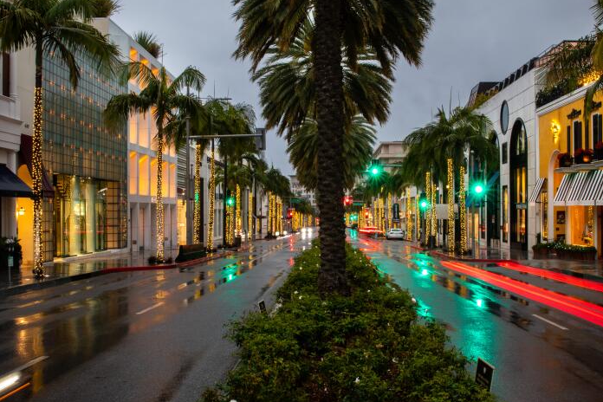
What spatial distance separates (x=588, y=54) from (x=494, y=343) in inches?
729

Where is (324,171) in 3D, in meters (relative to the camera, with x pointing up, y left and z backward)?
(0.54, -0.42, -11.71)

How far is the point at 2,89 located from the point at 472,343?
92.7 feet

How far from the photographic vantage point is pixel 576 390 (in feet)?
29.9

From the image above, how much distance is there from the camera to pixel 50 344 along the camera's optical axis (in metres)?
12.6

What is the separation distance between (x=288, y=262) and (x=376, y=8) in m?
22.4

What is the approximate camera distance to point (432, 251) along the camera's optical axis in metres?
51.7

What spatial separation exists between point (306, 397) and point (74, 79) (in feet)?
77.8

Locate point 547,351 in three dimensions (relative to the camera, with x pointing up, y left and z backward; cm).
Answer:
(-277, -454, -1192)

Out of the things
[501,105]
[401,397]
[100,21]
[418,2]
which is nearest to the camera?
[401,397]

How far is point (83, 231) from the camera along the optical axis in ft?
144

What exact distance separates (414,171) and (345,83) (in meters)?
31.8

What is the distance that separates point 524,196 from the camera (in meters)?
51.7

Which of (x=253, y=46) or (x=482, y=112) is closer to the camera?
(x=253, y=46)

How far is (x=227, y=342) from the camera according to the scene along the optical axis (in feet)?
41.1

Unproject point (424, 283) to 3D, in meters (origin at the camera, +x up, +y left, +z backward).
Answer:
(-3.19, -4.73, -25.01)

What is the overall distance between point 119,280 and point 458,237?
25593mm

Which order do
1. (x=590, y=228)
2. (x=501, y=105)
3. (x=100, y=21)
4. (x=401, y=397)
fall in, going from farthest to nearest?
(x=501, y=105) > (x=100, y=21) > (x=590, y=228) > (x=401, y=397)

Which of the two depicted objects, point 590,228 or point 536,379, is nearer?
point 536,379

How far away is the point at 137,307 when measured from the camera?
18152mm

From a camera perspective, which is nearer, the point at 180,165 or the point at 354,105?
the point at 354,105

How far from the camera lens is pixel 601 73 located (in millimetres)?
26869

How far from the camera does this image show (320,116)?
11.7 metres
